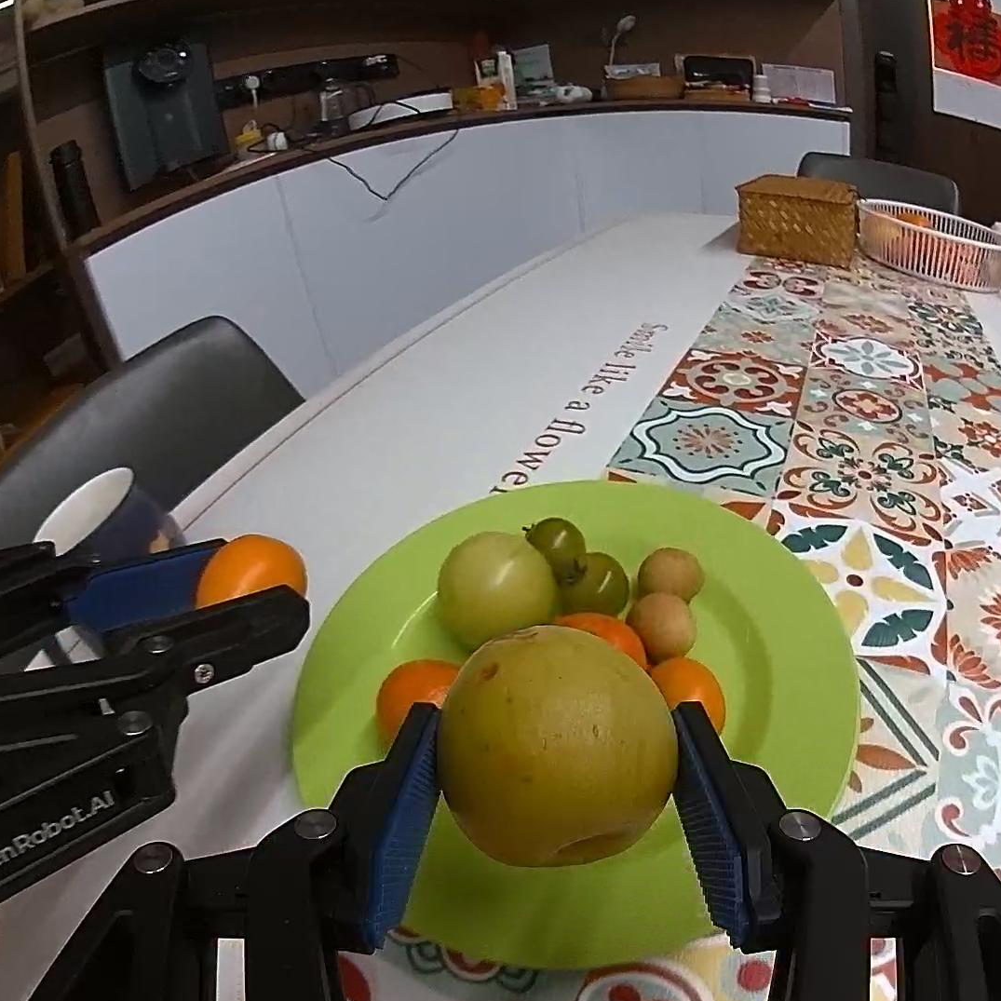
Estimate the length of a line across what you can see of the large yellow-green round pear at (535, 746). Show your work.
Real span ≈ 4.3 cm
Endpoints: (439, 746), (677, 746)
Apparent span = 677 - 439 = 238 px
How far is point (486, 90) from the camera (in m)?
1.230
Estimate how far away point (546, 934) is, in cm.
14.1
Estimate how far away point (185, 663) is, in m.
0.103
